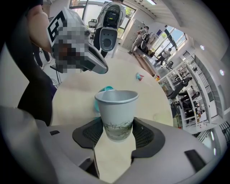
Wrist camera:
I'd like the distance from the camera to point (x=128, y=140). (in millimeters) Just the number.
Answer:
208
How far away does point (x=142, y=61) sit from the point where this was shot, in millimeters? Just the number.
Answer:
2640
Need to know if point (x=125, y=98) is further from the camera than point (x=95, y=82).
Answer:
no
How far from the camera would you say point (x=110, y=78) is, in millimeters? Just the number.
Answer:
335
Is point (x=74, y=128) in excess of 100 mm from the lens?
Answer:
yes
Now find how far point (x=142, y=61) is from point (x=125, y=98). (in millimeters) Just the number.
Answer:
3381
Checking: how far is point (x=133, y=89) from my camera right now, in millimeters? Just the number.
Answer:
368
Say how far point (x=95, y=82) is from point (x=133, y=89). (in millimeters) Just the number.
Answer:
251
